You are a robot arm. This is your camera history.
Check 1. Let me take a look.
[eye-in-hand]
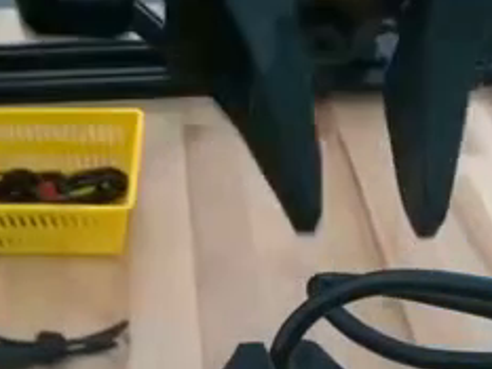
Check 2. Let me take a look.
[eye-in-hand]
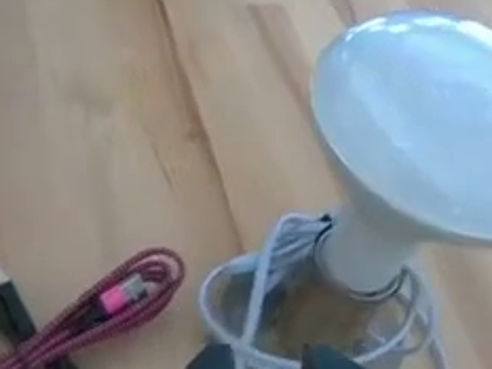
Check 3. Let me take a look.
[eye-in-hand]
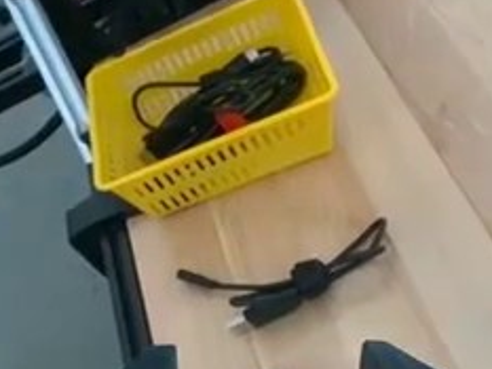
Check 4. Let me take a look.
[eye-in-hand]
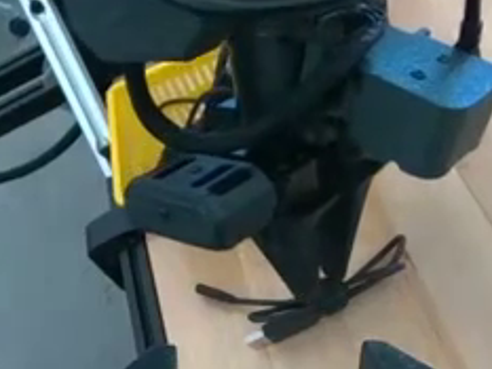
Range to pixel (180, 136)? Approx. 11.0 in
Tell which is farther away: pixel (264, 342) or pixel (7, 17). Pixel (7, 17)
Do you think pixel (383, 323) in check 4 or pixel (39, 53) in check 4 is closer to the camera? Pixel (383, 323) in check 4
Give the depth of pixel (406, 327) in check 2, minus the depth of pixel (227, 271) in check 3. -4.6 in
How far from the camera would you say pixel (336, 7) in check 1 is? Approx. 8.3 in
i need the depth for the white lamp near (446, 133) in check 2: Approx. 8.3 in
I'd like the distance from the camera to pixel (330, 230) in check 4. Approx. 13.6 in
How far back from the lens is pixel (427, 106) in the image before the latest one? Approx. 17.2 in
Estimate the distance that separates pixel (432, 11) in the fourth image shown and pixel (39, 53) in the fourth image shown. Approx. 13.3 in
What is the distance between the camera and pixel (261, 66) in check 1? Approx. 6.6 in
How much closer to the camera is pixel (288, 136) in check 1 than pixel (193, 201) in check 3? 11.1 in
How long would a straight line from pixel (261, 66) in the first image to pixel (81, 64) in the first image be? Approx. 21.0 in
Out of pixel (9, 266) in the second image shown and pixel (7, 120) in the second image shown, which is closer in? Pixel (9, 266) in the second image shown
